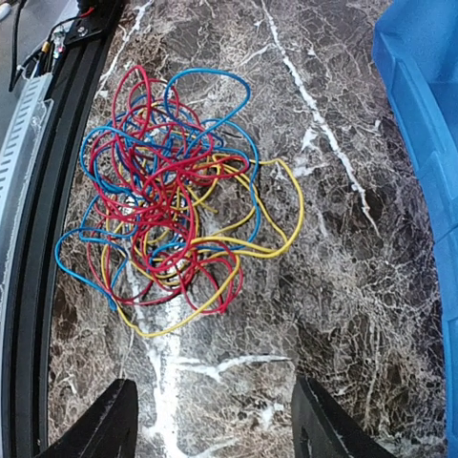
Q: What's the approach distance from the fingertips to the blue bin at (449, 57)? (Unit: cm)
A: Looks like 15.8 centimetres.
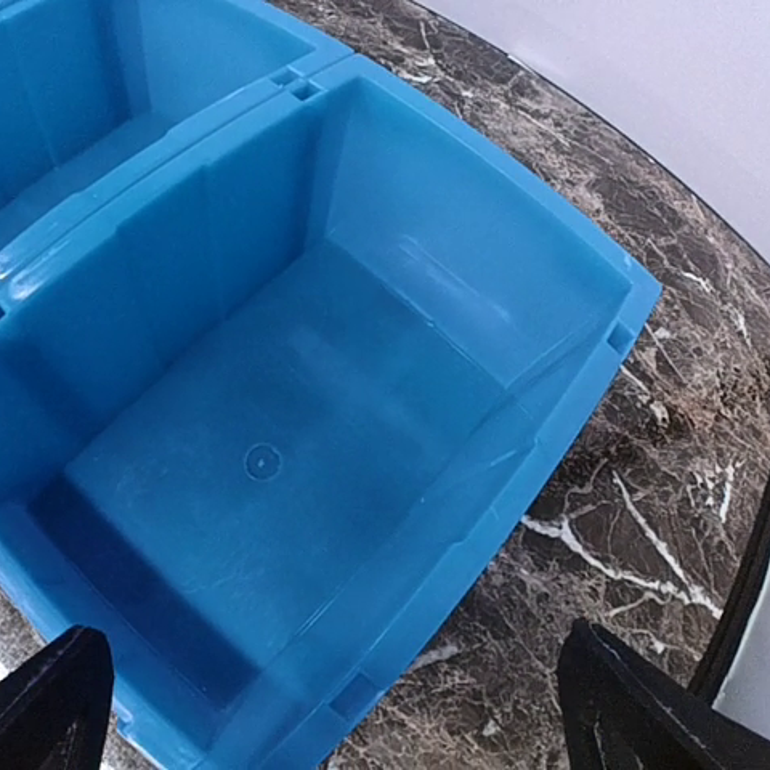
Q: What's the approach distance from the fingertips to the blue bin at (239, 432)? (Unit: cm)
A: Looks like 15.1 centimetres.
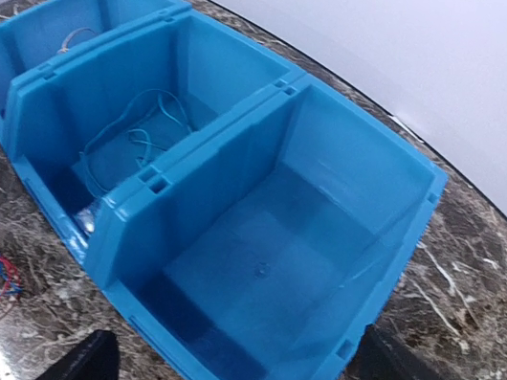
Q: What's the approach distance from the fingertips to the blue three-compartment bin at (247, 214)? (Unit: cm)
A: Looks like 20.9 centimetres.
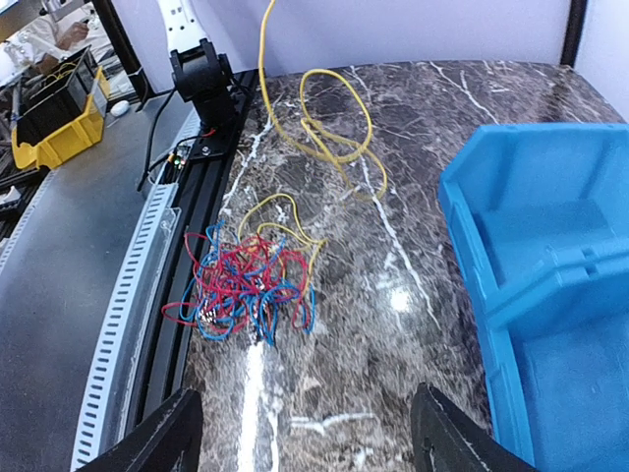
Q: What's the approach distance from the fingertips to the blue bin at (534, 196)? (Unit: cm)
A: Looks like 24.4 centimetres.
